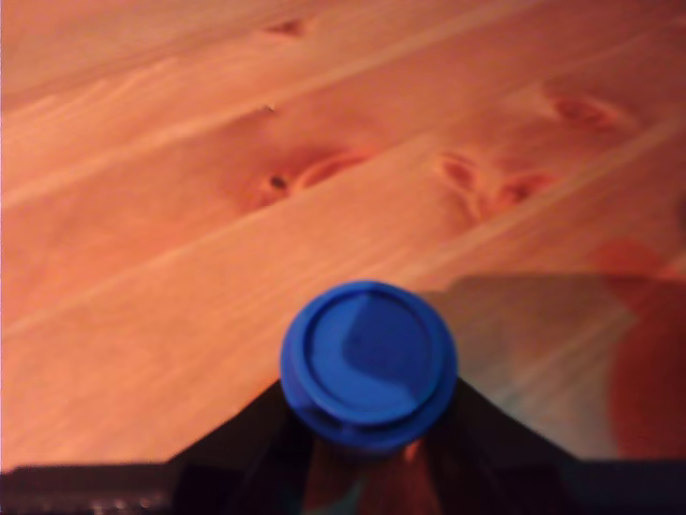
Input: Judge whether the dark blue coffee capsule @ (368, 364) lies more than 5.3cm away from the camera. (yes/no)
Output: yes
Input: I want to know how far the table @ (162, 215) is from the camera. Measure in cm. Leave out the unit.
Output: 16.6
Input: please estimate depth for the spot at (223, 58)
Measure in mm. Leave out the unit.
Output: 214
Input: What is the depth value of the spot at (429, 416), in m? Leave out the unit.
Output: 0.092
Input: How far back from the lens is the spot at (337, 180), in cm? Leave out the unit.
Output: 17.9
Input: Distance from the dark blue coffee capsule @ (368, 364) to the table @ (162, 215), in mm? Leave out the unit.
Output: 104
